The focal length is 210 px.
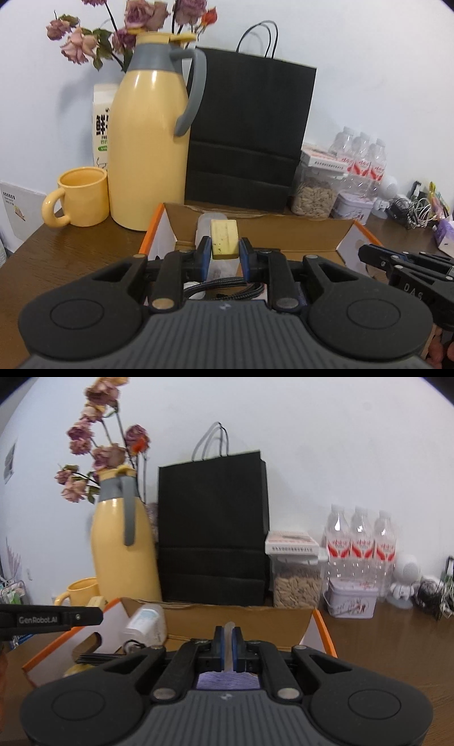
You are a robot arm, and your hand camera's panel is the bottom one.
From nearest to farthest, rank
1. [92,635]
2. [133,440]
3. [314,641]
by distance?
[314,641] → [92,635] → [133,440]

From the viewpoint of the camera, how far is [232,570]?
0.446 m

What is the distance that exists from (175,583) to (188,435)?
411 millimetres

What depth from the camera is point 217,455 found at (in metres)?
0.478

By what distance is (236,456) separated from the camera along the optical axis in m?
0.368

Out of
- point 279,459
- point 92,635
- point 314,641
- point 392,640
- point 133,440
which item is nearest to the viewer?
point 314,641

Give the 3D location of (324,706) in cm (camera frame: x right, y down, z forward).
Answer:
(2.7, 3.5, 4.7)

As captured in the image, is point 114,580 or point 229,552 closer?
point 114,580

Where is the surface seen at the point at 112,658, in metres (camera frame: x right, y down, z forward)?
(-0.123, 0.082, 0.191)

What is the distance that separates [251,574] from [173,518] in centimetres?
21.7

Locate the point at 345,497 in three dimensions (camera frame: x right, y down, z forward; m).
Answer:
(0.286, -0.205, 0.424)

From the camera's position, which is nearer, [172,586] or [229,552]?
[229,552]

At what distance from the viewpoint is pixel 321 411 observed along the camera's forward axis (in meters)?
0.360

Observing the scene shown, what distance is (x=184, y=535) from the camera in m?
0.461

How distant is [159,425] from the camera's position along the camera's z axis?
484 millimetres

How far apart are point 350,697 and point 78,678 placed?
0.286ft

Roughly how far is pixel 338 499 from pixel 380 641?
0.335 metres

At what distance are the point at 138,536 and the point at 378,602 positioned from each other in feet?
1.857

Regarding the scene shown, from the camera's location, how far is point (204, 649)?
0.098m

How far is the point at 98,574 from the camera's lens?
0.380 m

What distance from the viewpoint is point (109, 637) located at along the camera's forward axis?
0.968 feet

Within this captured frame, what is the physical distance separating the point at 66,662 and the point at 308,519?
0.555 metres

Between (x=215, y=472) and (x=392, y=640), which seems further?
(x=215, y=472)
